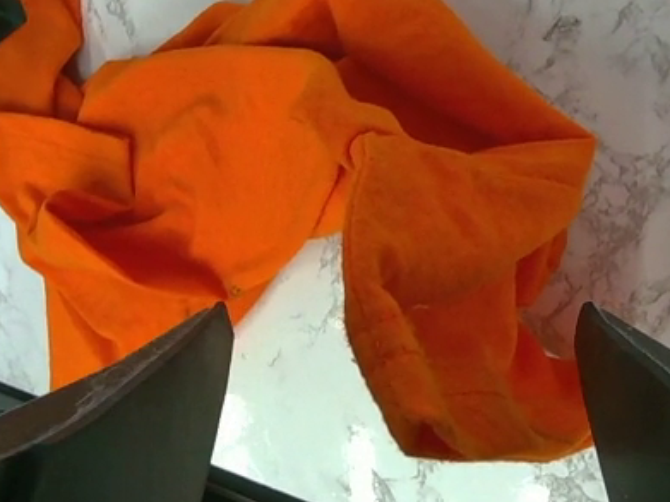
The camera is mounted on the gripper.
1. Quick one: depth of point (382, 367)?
103 millimeters
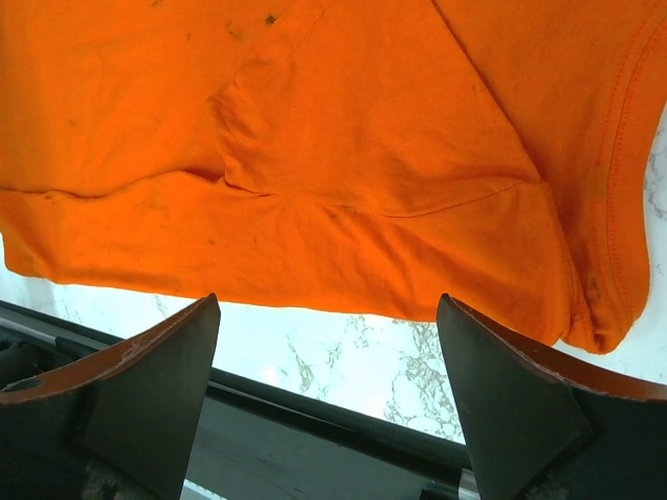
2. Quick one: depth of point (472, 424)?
115 millimeters
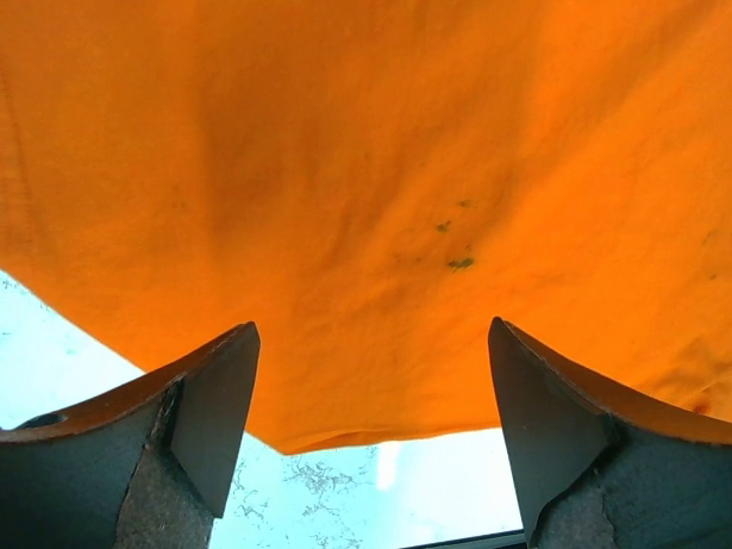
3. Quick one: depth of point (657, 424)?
69 millimeters
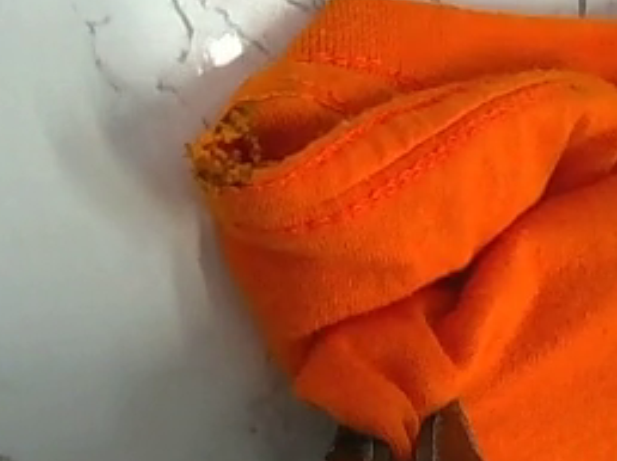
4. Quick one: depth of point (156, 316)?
128 millimeters
